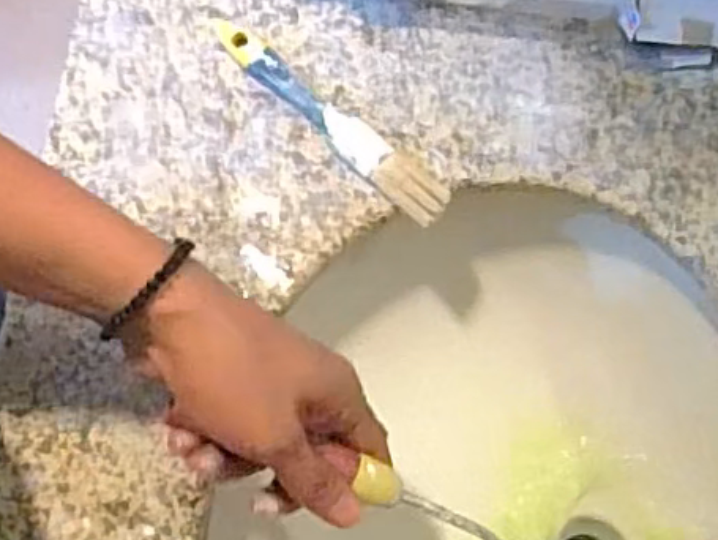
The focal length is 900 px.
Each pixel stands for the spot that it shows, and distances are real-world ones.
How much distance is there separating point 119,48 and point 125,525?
10.88 inches

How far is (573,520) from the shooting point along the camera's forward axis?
1.985ft

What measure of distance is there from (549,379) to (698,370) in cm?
9.8

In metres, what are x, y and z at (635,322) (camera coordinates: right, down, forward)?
(0.181, 0.035, 0.574)

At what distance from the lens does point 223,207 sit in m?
0.53

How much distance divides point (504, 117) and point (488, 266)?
4.34 inches

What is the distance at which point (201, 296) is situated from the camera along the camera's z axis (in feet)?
1.27

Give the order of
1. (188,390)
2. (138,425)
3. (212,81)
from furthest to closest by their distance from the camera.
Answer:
(212,81) > (138,425) > (188,390)

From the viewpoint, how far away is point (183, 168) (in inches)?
21.01

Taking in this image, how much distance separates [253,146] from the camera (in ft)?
1.76

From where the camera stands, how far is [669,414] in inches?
22.68

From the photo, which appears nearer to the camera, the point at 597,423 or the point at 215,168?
the point at 215,168

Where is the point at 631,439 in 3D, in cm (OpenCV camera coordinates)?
(18.4, 11.4, 58.9)

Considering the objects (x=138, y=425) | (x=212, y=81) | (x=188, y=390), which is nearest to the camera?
(x=188, y=390)

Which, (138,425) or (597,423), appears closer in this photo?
(138,425)

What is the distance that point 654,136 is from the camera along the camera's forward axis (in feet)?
1.71

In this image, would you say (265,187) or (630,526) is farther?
(630,526)

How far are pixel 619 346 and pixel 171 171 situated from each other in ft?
0.99

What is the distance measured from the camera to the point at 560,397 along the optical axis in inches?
23.81

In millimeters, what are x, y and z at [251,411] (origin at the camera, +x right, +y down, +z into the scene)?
(-45, 61, 392)

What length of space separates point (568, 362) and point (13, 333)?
34.1 centimetres

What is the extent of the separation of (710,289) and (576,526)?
0.658 ft

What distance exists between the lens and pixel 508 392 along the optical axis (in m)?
0.61
